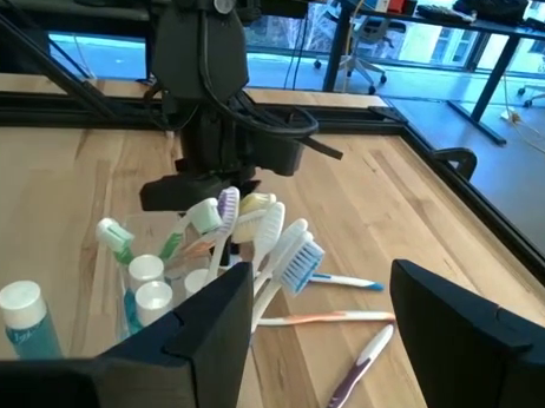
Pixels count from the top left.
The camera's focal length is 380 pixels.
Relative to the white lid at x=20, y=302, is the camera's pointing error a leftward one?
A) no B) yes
A)
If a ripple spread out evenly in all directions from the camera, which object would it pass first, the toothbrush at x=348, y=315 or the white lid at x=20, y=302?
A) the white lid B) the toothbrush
A)
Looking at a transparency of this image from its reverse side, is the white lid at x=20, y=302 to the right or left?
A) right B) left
A)
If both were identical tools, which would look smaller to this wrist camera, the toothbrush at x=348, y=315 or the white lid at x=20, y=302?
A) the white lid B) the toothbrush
B)
